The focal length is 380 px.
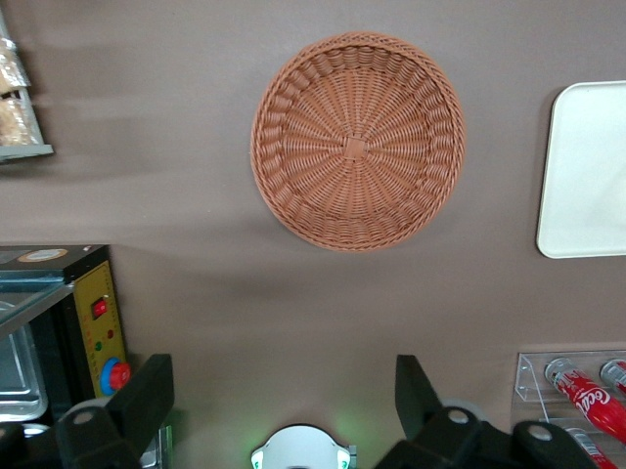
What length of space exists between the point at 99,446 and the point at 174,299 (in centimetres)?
57.7

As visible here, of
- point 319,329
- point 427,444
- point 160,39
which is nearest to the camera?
point 427,444

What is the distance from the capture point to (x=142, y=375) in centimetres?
12.8

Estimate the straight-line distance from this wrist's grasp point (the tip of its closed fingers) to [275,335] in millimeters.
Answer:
508

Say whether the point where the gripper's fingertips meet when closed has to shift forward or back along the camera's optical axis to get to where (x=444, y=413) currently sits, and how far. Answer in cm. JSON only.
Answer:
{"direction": "back", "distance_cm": 5.7}

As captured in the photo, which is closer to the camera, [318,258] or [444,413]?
[444,413]

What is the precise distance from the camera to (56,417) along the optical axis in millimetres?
547

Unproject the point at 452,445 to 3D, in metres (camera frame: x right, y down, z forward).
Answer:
(0.033, 0.050, 0.092)

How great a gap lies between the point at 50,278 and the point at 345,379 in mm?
487

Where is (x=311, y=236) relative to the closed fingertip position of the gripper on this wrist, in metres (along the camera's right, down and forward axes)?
(0.006, -0.056, 0.397)

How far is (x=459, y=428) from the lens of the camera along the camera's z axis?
0.324ft

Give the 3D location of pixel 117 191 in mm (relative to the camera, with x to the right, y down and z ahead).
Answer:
(-306, -75, 585)

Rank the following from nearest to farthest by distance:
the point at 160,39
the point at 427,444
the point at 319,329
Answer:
the point at 427,444
the point at 160,39
the point at 319,329

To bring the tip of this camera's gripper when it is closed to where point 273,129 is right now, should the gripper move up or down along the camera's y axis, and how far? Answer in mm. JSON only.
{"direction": "up", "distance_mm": 210}

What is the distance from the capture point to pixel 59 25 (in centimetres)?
52.1

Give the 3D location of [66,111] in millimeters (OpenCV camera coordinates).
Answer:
(-366, -187, 552)

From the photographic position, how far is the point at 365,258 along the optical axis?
61.6cm

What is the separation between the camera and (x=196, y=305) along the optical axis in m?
0.639

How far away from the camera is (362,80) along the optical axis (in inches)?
21.12

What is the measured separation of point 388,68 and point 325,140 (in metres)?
0.131

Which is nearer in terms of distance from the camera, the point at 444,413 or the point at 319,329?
the point at 444,413

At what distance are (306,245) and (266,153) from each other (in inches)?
6.26

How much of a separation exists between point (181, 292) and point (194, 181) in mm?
189

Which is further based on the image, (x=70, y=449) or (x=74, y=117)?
(x=74, y=117)

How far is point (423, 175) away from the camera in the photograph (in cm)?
57.0

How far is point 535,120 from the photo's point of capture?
55.7 centimetres

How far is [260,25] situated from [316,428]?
675mm
